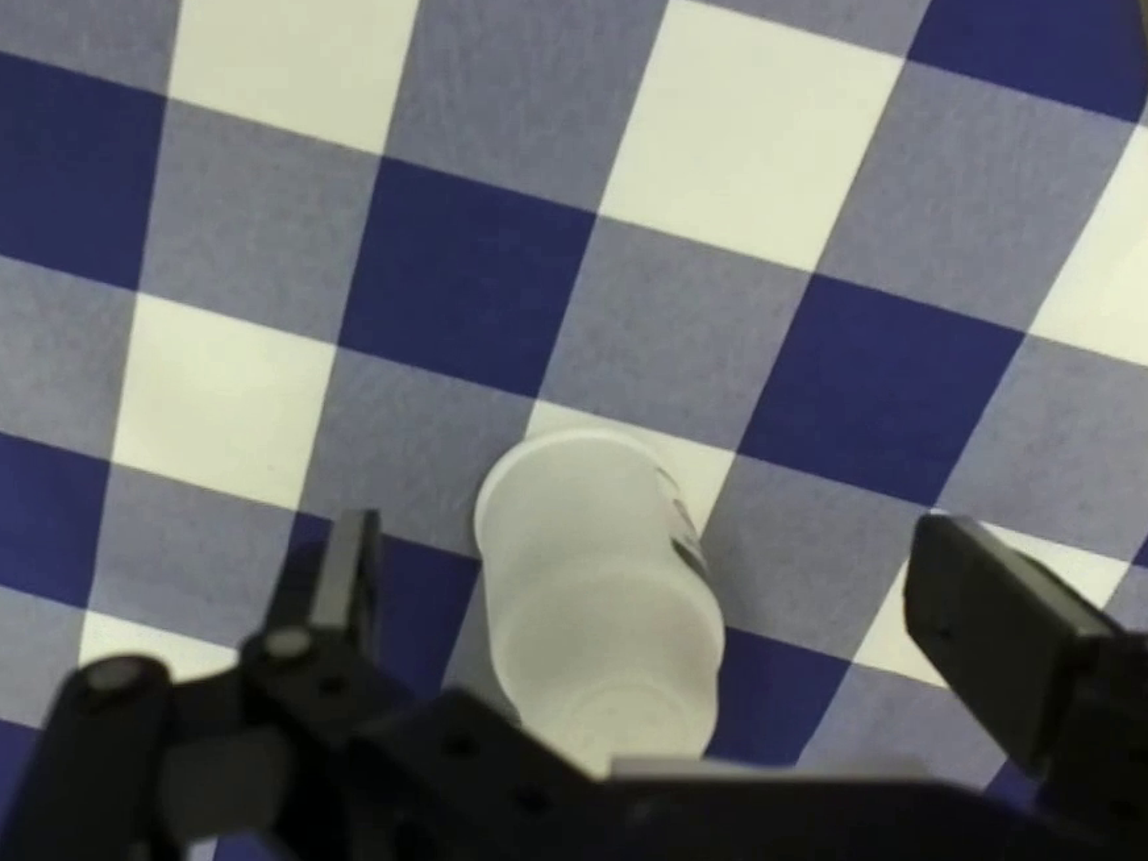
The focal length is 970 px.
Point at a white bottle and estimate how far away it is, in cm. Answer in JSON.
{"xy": [606, 628], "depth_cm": 15.3}
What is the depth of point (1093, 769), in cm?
8.9
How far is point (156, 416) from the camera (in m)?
0.21
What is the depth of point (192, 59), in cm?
18.6
